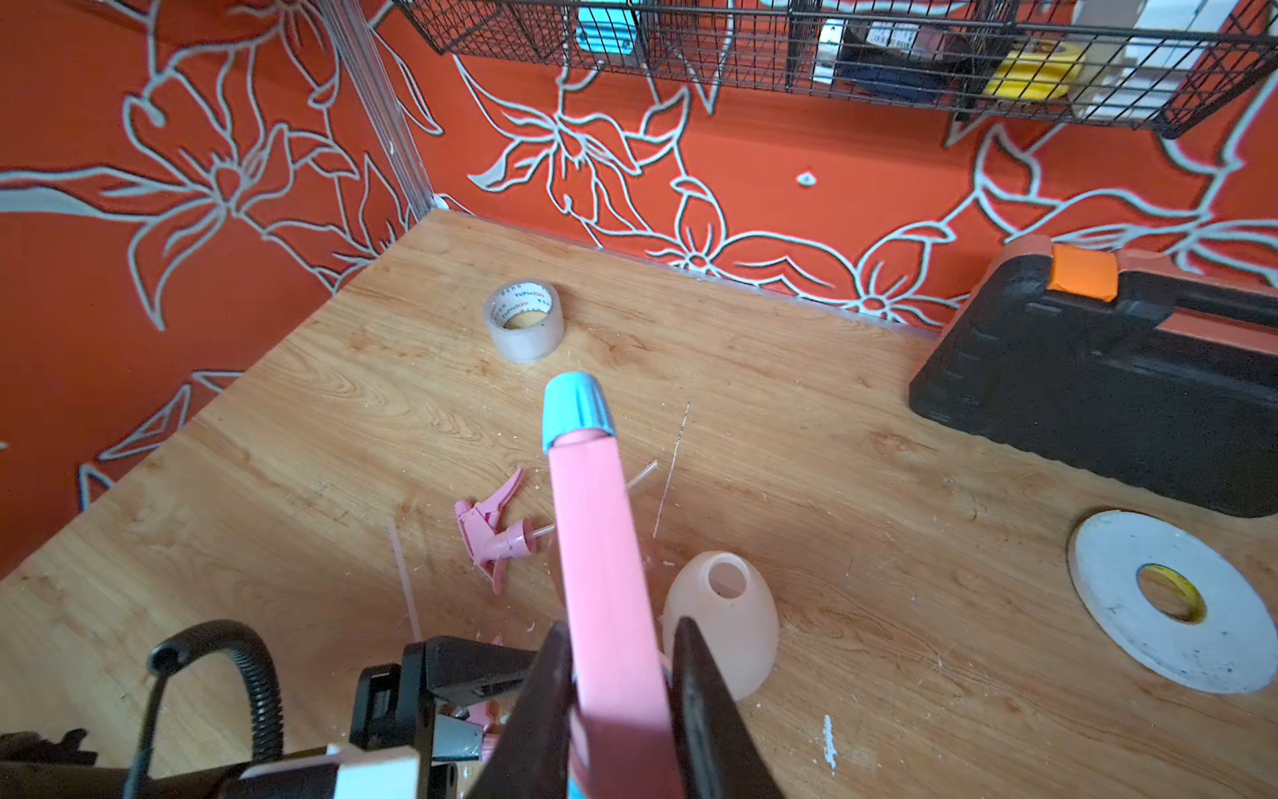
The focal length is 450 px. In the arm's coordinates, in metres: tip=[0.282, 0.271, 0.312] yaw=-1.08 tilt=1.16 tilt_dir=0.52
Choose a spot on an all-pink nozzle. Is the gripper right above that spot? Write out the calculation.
All-pink nozzle: pixel (488, 533)
Where the gripper would land: (628, 644)
Offset right in the image ≈ -0.149 m
Offset up in the image ≈ 0.145 m
Image right, in the arm's axes = (cos(yaw), sin(yaw)) = (cos(-1.08), sin(-1.08)) = (0.471, -0.882)
Image up, in the arm's axes = (-sin(yaw), cos(yaw)) = (0.882, 0.471)
Move = offset right × image right + offset up × image up = -0.149 × (0.471, -0.882) + 0.145 × (0.882, 0.471) = (0.058, 0.200) m
Target = tip + move = (0.282, 0.271) + (0.058, 0.200) = (0.340, 0.471) m
Distance to move = √(0.058² + 0.200²) = 0.208 m
Lined up (within 0.02 m)? 0.208 ≥ 0.02, so no
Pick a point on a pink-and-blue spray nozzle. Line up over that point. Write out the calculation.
Pink-and-blue spray nozzle: pixel (596, 525)
Where the gripper would land: (628, 644)
Offset right in the image ≈ -0.005 m
Offset up in the image ≈ 0.016 m
Image right, in the arm's axes = (cos(yaw), sin(yaw)) = (cos(-1.08), sin(-1.08)) = (0.471, -0.882)
Image up, in the arm's axes = (-sin(yaw), cos(yaw)) = (0.882, 0.471)
Move = offset right × image right + offset up × image up = -0.005 × (0.471, -0.882) + 0.016 × (0.882, 0.471) = (0.012, 0.012) m
Target = tip + move = (0.282, 0.271) + (0.012, 0.012) = (0.294, 0.283) m
Distance to move = √(0.012² + 0.012²) = 0.017 m
Lined up before moving (within 0.02 m)? 0.017 < 0.02, so yes
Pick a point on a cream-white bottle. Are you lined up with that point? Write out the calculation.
Cream-white bottle: pixel (723, 616)
Where the gripper would land: (628, 644)
Offset right in the image ≈ 0.041 m
Offset up in the image ≈ 0.047 m
Image right, in the arm's axes = (cos(yaw), sin(yaw)) = (cos(-1.08), sin(-1.08)) = (0.471, -0.882)
Image up, in the arm's axes = (-sin(yaw), cos(yaw)) = (0.882, 0.471)
Move = offset right × image right + offset up × image up = 0.041 × (0.471, -0.882) + 0.047 × (0.882, 0.471) = (0.061, -0.014) m
Target = tip + move = (0.282, 0.271) + (0.061, -0.014) = (0.343, 0.257) m
Distance to move = √(0.061² + (-0.014)²) = 0.063 m
Lined up (within 0.02 m)? 0.063 ≥ 0.02, so no
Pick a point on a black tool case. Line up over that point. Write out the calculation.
Black tool case: pixel (1106, 388)
Where the gripper would land: (628, 644)
Offset right in the image ≈ 0.347 m
Offset up in the image ≈ 0.195 m
Image right, in the arm's axes = (cos(yaw), sin(yaw)) = (cos(-1.08), sin(-1.08)) = (0.471, -0.882)
Image up, in the arm's axes = (-sin(yaw), cos(yaw)) = (0.882, 0.471)
Move = offset right × image right + offset up × image up = 0.347 × (0.471, -0.882) + 0.195 × (0.882, 0.471) = (0.335, -0.214) m
Target = tip + move = (0.282, 0.271) + (0.335, -0.214) = (0.617, 0.057) m
Distance to move = √(0.335² + (-0.214)²) = 0.398 m
Lined up before moving (within 0.02 m)? 0.398 ≥ 0.02, so no
